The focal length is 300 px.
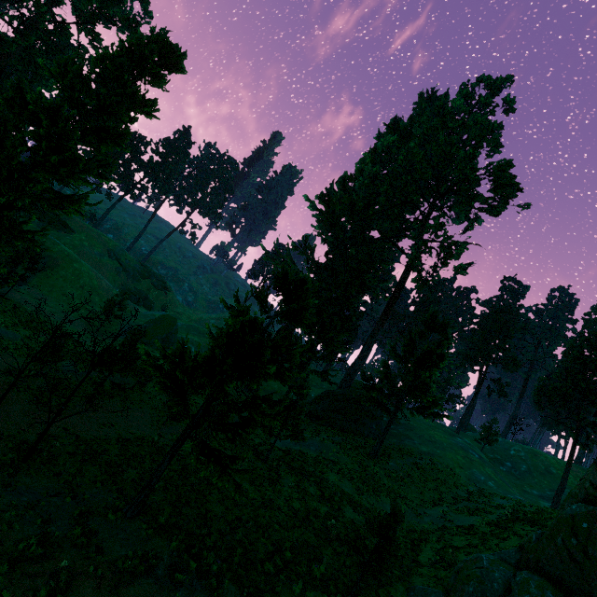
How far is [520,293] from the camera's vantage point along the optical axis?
64562mm

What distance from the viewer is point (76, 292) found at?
138ft

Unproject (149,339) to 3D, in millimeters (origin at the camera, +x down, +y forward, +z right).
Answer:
(5357, 39406, -19642)

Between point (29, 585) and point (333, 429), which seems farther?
point (333, 429)

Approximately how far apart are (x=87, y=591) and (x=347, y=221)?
56067 millimetres

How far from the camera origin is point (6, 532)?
30.3ft

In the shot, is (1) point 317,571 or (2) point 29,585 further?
(1) point 317,571

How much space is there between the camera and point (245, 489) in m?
15.7

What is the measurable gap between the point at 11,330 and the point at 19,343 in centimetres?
175

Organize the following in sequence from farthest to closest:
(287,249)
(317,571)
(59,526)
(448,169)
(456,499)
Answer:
(287,249) > (448,169) > (456,499) > (317,571) > (59,526)

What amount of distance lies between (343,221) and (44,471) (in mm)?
53591

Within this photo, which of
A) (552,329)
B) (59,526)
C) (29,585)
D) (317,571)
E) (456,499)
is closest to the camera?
(29,585)

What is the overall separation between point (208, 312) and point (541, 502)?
71.5m

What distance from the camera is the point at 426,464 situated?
31.2 metres

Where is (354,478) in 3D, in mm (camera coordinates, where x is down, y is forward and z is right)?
(13662, 22594, 4201)

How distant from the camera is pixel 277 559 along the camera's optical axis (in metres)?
11.5

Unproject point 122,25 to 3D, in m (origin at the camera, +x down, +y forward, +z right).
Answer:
(-42.36, 46.34, -27.30)

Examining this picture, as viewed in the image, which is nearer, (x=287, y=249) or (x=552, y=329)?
(x=287, y=249)

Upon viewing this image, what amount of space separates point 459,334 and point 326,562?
70182 millimetres

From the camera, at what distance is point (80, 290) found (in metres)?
42.9

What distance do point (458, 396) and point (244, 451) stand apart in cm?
5420

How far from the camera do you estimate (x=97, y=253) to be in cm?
5538

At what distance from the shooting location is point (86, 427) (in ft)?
61.0
